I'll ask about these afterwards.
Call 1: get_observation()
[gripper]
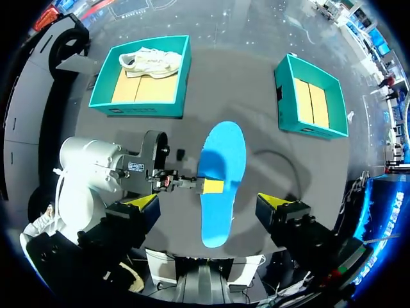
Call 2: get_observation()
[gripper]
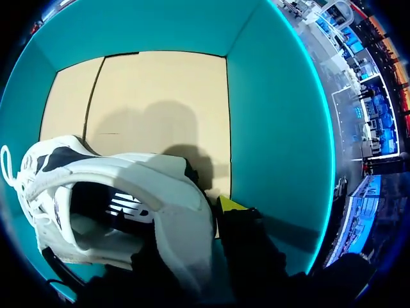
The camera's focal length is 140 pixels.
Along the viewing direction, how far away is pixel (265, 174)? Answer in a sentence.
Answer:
The z-distance from the camera to pixel (265, 174) is 107 millimeters.
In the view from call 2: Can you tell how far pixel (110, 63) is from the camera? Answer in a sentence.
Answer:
The estimated depth of pixel (110, 63) from the camera is 145 millimeters.
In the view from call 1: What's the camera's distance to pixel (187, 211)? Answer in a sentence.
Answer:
Seen from the camera, pixel (187, 211) lies at a depth of 484 millimeters.
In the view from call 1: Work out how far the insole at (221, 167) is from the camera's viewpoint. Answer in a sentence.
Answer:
The camera depth at the insole at (221, 167) is 240 millimeters.
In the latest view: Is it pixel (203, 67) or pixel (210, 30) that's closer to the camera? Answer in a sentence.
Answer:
Depth-wise, of pixel (203, 67) and pixel (210, 30), the nearer is pixel (210, 30).
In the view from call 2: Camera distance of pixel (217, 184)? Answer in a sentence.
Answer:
Along the camera's viewing axis, pixel (217, 184) is 169 millimeters out.
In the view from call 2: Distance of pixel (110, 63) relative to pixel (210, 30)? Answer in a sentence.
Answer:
Between pixel (210, 30) and pixel (110, 63), the distance is 162 millimeters.
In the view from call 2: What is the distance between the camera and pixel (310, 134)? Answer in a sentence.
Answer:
The range from the camera to pixel (310, 134) is 64 millimeters.
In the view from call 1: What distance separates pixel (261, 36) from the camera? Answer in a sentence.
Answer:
The camera sees pixel (261, 36) at a depth of 528 millimeters.
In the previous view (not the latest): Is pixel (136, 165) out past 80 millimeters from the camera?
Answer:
Yep.
